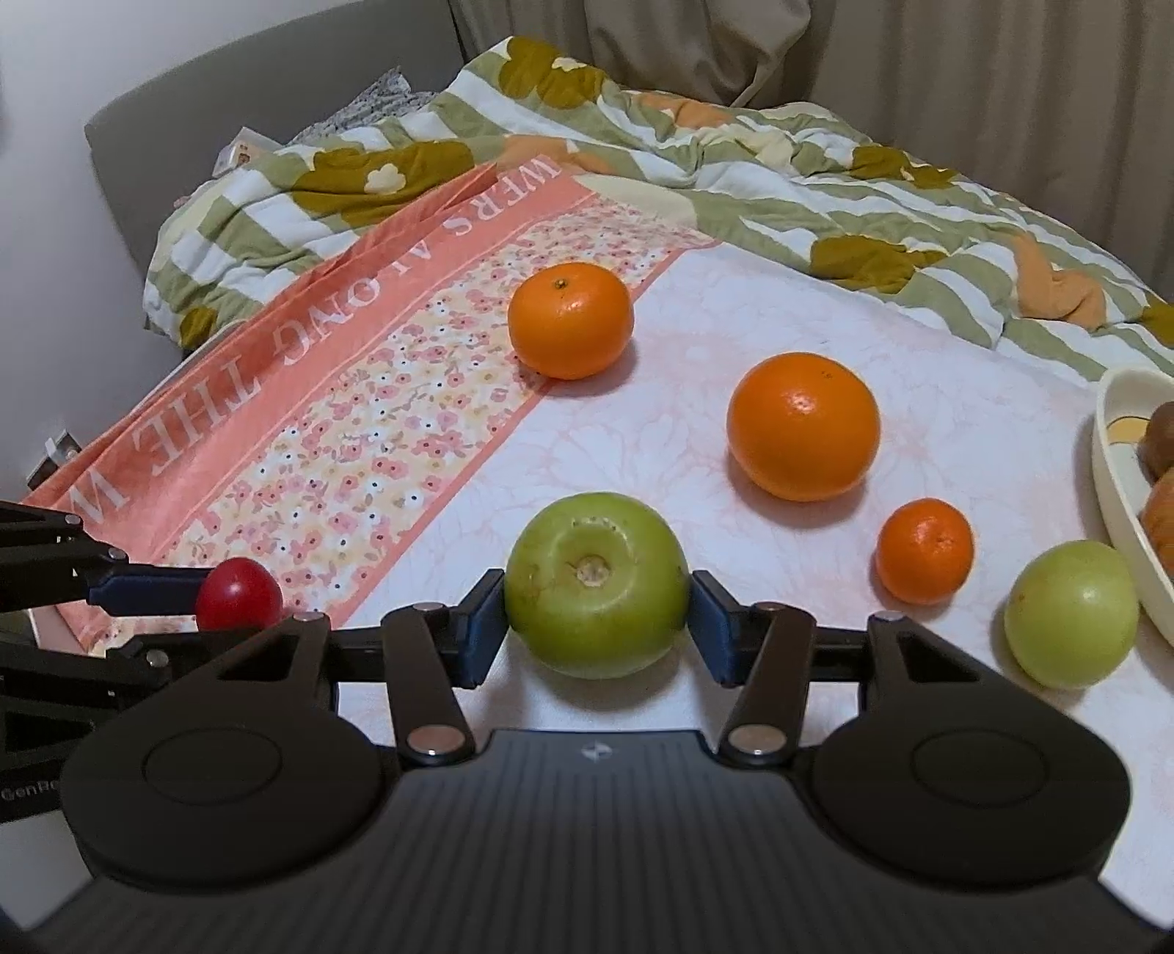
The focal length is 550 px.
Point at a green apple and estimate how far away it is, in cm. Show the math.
Pixel: (596, 574)
Edges: (596, 492), (596, 678)
Span in pixels = 678 - 492 = 186 px
True span ≈ 4.6 cm
Distance = focal length · true span / span in pixels = 550 · 4.6 / 186 = 13.6 cm
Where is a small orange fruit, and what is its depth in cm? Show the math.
Pixel: (572, 319)
Edges: (510, 333), (631, 309)
Span in pixels = √((631 - 510)² + (333 - 309)²) = 123 px
True span ≈ 5.5 cm
Distance = focal length · true span / span in pixels = 550 · 5.5 / 123 = 24.6 cm
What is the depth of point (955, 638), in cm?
15.9
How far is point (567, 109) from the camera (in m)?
0.878
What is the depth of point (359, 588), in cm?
19.1
